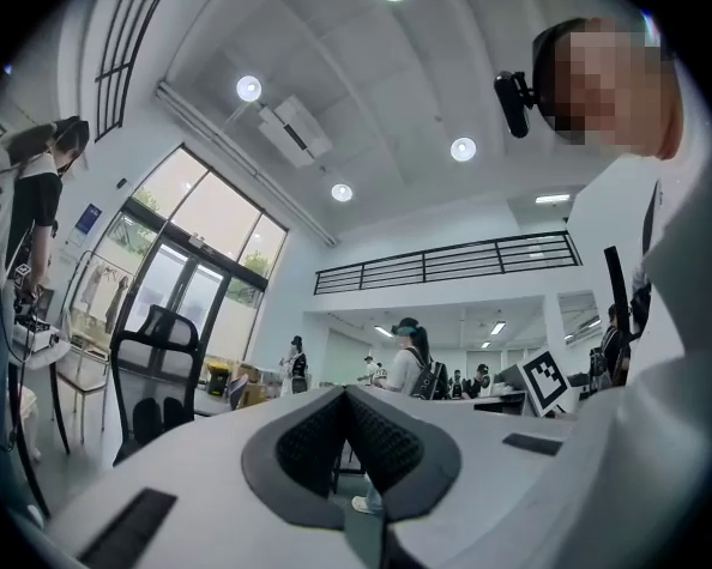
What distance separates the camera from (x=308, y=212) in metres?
5.006

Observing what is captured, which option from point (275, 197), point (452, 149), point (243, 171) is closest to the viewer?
point (452, 149)

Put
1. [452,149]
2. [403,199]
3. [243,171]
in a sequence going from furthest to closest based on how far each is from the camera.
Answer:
[403,199], [243,171], [452,149]

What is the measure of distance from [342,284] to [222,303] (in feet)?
9.750

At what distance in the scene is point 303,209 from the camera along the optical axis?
4814mm

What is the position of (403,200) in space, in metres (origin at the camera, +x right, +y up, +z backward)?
(1.427, 2.534, -5.146)

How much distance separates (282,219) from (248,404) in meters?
4.663

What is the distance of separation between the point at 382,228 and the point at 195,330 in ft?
17.003

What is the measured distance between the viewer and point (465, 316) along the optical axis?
13.130ft

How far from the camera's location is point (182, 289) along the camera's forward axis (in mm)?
2664

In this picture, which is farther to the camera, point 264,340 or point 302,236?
point 302,236

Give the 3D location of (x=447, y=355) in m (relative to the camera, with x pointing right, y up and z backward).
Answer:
(3.909, -2.965, -6.921)

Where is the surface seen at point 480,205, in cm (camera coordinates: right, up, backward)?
(316.3, 204.7, -396.5)

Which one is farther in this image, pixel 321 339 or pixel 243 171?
pixel 321 339

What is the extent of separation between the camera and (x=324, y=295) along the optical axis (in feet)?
16.193

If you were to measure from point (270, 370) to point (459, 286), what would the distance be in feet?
13.747

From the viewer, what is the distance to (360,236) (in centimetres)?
558.9

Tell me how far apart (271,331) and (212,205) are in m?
3.303

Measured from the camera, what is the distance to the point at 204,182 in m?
3.140

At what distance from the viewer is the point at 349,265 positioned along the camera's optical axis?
5033 mm

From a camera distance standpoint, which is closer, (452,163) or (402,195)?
(452,163)

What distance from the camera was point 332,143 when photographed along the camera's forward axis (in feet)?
13.301

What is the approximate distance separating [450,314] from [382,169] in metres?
4.225
